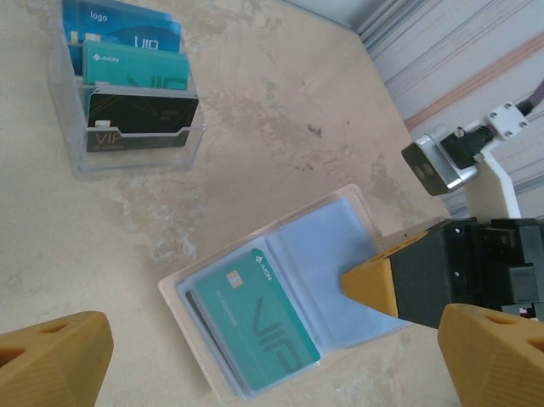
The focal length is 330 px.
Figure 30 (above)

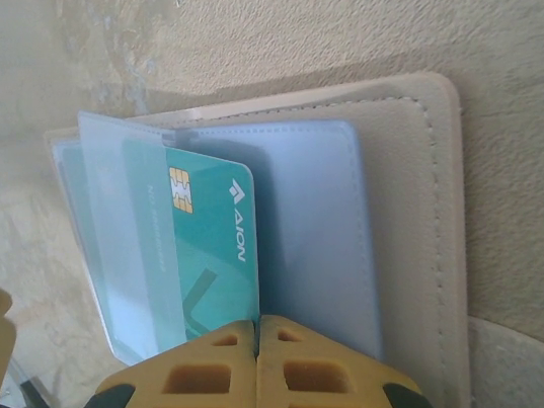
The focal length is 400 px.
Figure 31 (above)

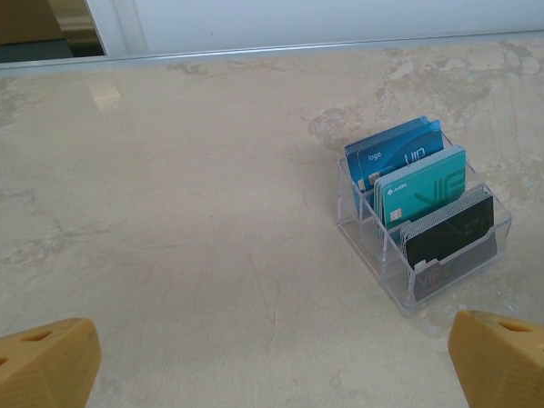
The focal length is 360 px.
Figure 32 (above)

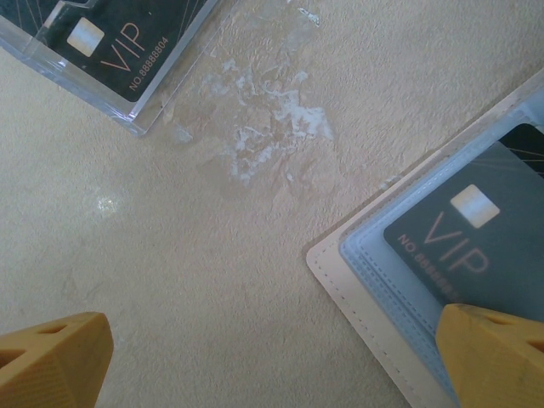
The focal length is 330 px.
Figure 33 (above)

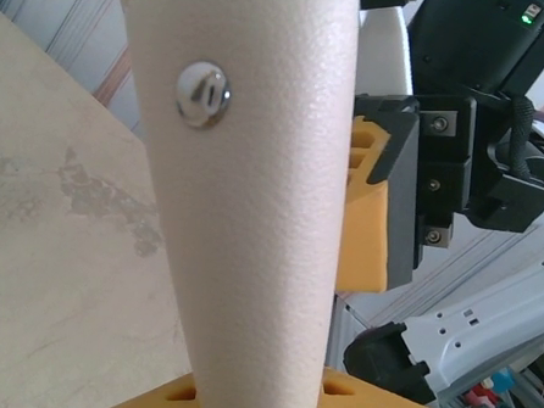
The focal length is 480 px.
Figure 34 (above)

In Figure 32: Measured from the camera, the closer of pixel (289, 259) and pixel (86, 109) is pixel (289, 259).
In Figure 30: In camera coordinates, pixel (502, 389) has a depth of 7 centimetres.
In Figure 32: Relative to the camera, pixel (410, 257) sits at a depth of 26 centimetres.
